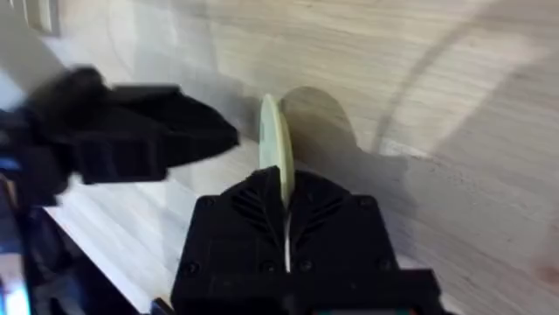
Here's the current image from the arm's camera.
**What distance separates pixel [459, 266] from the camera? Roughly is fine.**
roughly 8 in

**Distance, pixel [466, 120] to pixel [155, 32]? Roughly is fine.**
roughly 12 in

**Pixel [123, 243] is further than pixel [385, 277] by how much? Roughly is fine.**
roughly 15 in

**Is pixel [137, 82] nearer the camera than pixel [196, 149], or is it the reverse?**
pixel [196, 149]

